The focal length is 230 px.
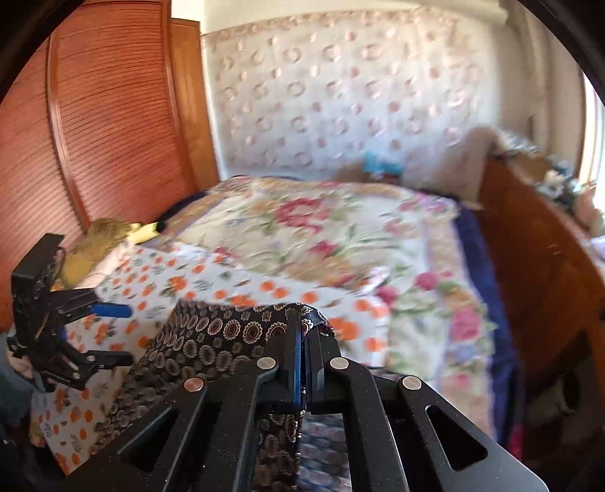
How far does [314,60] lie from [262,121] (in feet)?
2.297

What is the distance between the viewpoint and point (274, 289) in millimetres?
316

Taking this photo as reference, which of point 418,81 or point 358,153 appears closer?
point 418,81

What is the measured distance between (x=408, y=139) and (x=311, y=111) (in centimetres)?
78.5

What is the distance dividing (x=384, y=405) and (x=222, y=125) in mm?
2344

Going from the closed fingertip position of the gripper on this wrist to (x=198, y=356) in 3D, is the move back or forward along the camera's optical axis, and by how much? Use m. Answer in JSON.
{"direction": "forward", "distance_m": 0.063}

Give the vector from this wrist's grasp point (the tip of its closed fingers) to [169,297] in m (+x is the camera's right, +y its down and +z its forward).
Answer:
(-0.203, 0.025, 0.184)

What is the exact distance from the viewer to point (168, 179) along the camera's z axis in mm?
1087

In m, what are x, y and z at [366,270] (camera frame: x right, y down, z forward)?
(0.197, 0.041, 0.702)

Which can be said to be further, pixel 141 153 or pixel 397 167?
pixel 397 167

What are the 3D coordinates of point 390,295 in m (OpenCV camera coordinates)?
(0.247, 0.107, 0.617)

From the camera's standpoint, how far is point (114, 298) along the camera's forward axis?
0.312 m

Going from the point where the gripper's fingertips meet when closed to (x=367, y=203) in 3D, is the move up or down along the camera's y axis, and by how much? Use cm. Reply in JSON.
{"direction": "up", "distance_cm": 28.1}

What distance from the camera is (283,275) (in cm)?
71.2

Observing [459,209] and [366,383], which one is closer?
[366,383]

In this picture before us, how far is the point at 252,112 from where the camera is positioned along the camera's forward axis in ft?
5.634

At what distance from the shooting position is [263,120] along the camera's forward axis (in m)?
1.747

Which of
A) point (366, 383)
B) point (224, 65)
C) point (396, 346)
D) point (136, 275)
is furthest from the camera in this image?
point (224, 65)

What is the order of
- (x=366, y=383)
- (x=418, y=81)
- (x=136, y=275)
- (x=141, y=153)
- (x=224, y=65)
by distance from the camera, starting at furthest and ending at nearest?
(x=224, y=65)
(x=418, y=81)
(x=141, y=153)
(x=136, y=275)
(x=366, y=383)

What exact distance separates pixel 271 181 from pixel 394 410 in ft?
4.492

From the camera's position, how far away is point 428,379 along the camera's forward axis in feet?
1.335

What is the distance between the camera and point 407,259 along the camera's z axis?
72.6 cm

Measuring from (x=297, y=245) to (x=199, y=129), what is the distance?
5.695 ft

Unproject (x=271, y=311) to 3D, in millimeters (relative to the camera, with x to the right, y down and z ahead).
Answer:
(-26, 46, 194)

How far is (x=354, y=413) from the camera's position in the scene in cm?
5.5

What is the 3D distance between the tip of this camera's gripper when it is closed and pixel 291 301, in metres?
0.171

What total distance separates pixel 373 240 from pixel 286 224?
0.353 m
